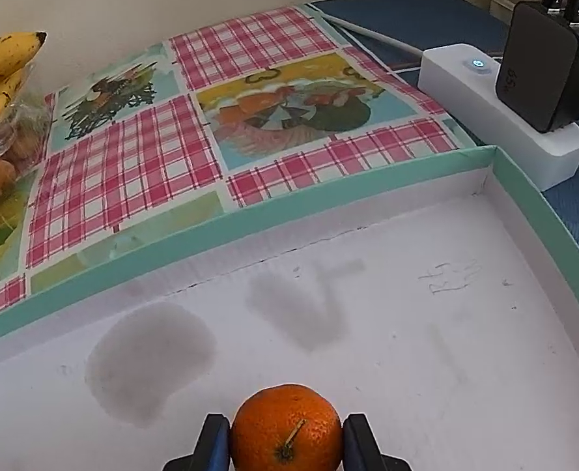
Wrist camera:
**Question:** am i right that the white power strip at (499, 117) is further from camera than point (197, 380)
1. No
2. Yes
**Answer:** 2

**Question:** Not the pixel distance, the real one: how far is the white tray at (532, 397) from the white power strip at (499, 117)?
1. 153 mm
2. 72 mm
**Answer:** 1

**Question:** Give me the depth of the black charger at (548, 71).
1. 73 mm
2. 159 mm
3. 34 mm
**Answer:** 2

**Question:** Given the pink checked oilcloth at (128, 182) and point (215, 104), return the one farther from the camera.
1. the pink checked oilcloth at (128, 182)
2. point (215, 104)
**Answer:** 2

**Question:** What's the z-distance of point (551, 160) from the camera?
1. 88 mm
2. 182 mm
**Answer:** 2

